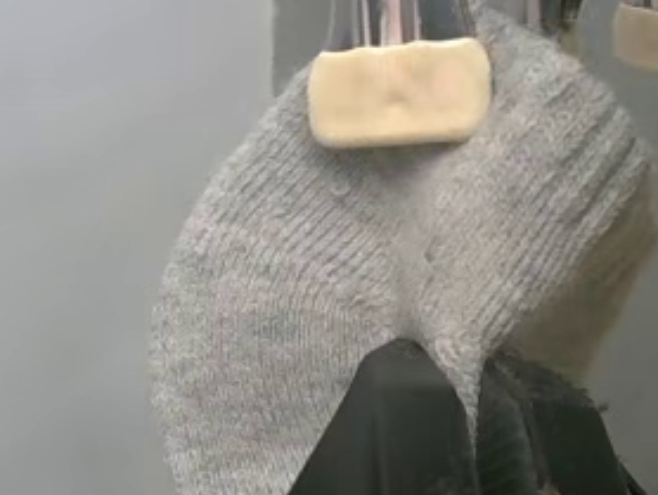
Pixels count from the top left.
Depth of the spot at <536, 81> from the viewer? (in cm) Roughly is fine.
10 cm
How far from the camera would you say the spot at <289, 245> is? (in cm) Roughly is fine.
11 cm
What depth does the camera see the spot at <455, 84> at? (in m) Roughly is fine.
0.10 m
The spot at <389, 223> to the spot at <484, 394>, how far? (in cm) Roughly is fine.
3 cm
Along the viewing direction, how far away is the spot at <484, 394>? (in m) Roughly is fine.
0.09 m
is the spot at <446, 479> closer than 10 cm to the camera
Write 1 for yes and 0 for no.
1
